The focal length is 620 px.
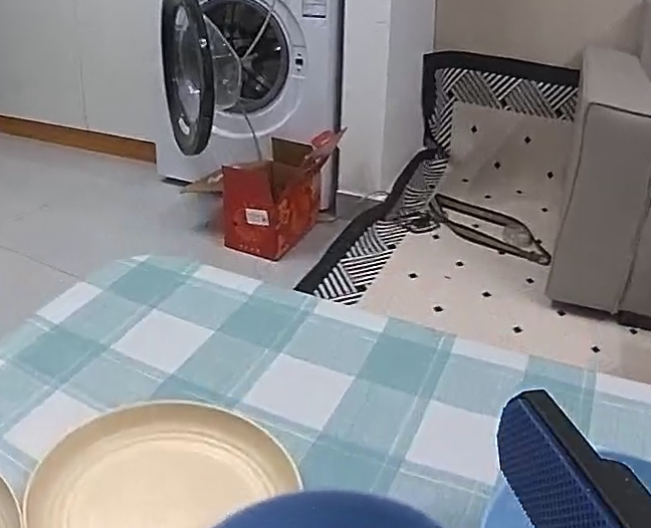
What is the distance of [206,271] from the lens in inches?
27.43

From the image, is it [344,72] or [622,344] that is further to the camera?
[344,72]

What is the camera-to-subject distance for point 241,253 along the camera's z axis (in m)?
1.651

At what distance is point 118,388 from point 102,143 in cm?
191.7

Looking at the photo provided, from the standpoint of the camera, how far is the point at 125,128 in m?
2.140

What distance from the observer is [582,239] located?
1.323 metres

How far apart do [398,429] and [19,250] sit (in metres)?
1.433

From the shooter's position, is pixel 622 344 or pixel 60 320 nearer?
pixel 60 320

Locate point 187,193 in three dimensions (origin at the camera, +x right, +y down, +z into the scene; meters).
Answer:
(-0.444, -0.227, 1.948)

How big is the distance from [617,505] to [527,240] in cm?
176.3

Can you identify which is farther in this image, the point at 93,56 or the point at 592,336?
the point at 93,56

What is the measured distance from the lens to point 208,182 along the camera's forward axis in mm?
1776

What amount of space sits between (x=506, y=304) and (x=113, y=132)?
154.0cm

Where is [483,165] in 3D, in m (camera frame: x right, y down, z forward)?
(0.569, -0.343, 2.134)

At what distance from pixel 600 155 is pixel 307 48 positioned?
2.741 feet

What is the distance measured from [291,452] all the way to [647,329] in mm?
1235

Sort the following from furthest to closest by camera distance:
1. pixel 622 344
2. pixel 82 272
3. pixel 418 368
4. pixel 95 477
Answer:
pixel 82 272
pixel 622 344
pixel 418 368
pixel 95 477

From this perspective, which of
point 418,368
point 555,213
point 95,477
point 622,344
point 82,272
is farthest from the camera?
point 555,213

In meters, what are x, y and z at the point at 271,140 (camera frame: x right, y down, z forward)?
(-0.151, -0.355, 1.742)

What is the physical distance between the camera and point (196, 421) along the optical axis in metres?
0.472

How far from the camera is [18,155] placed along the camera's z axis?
7.316 ft

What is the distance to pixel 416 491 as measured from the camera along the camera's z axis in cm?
44.4

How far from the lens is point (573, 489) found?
8.7 centimetres
